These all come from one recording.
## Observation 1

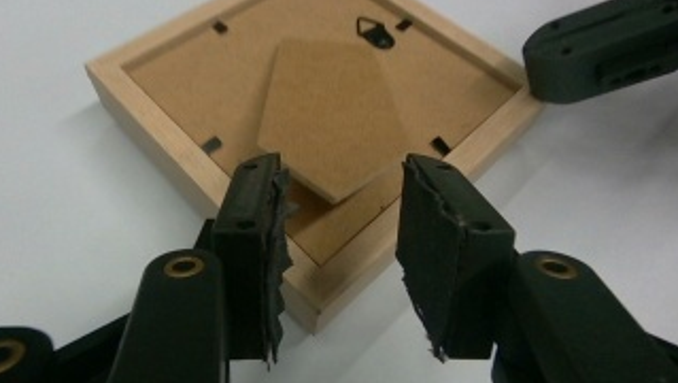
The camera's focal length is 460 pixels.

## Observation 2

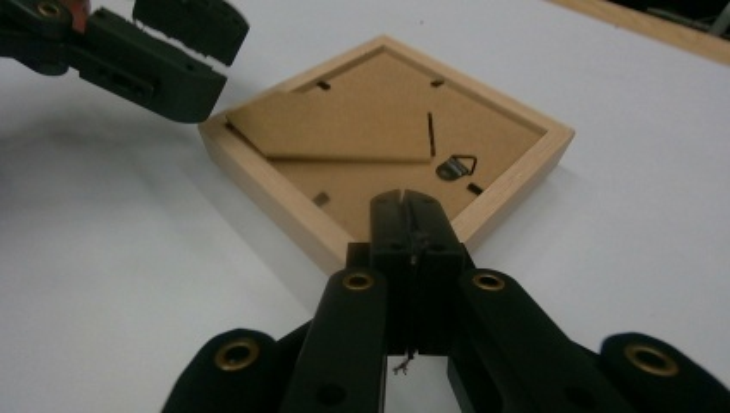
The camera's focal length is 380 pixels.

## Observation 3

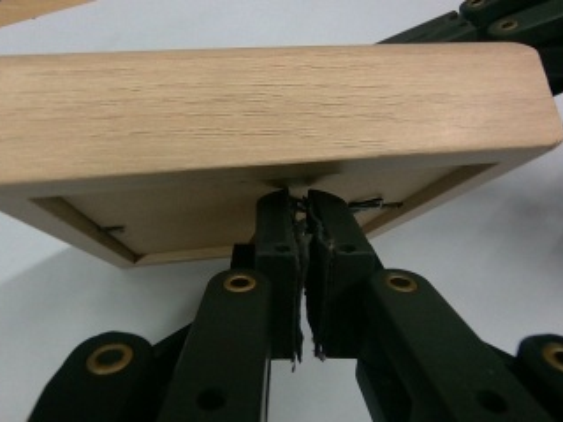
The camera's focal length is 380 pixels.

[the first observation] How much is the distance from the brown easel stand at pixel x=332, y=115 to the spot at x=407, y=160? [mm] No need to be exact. 54 millimeters
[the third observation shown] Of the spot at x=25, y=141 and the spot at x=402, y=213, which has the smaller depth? the spot at x=25, y=141
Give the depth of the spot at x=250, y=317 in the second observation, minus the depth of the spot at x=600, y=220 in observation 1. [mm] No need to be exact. -40 millimeters
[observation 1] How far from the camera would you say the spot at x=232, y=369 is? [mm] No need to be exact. 139 millimeters
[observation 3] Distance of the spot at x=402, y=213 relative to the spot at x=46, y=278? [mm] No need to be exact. 161 millimeters
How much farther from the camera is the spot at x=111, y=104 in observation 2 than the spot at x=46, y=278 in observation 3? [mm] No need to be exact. 53 millimeters
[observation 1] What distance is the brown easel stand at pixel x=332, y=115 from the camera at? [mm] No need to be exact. 150 millimeters
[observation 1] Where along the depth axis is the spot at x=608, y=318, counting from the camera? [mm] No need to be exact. 64 millimeters
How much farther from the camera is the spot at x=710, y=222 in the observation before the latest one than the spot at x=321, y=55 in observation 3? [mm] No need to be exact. 82 millimeters
